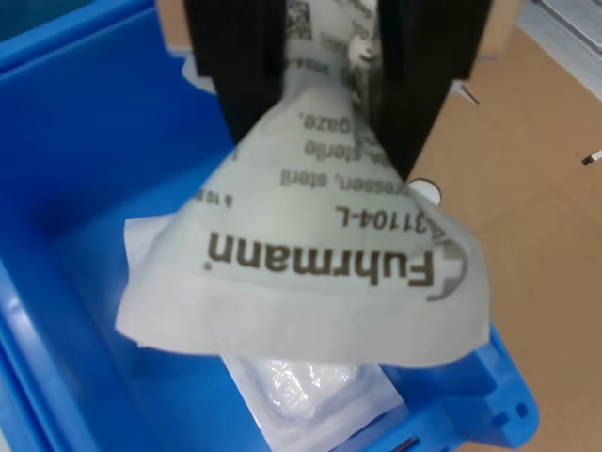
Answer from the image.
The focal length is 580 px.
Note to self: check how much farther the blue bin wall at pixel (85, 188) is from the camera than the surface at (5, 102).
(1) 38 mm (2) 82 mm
2
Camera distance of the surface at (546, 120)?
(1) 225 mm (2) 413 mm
2
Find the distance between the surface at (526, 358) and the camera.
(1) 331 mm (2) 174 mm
1
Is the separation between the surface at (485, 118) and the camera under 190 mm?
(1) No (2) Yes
1
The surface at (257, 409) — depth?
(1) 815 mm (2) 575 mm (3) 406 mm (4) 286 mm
4
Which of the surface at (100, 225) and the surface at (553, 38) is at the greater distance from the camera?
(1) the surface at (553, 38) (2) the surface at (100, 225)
1
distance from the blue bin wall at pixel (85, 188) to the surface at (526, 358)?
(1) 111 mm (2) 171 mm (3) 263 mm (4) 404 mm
3
